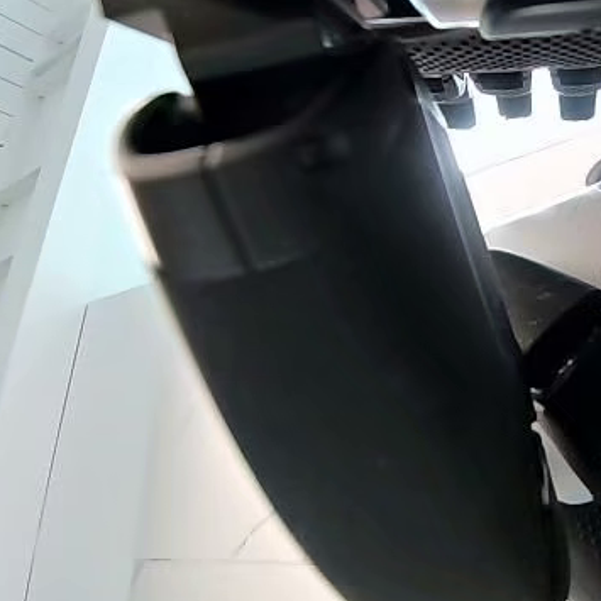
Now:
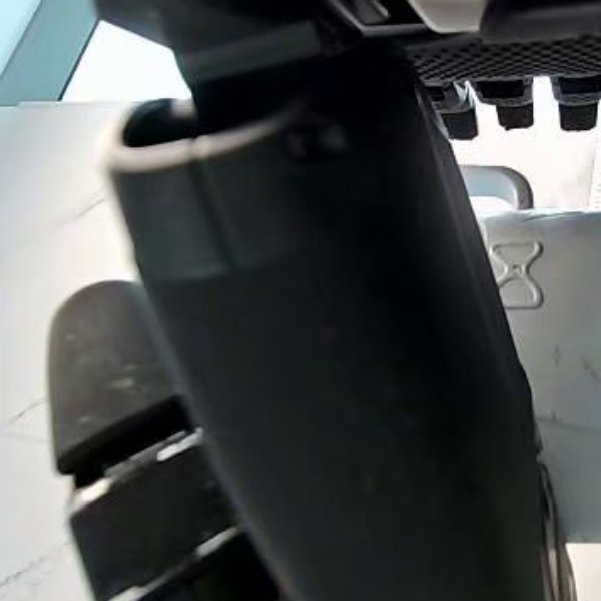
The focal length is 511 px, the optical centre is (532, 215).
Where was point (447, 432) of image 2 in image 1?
on the gripper
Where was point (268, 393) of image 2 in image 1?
on the gripper
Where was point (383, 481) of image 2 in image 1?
on the gripper
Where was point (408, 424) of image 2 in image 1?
on the gripper
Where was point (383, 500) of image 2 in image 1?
on the gripper
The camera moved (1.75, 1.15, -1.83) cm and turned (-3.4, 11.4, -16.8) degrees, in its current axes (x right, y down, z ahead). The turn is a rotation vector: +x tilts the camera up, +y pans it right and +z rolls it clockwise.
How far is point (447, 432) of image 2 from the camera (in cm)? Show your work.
Same point in image 1: it moves with the camera, so can't triangulate
Estimated depth ~ 6.4 cm
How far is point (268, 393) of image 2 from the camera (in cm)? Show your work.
Same point in image 1: it moves with the camera, so can't triangulate
Estimated depth ~ 5.3 cm
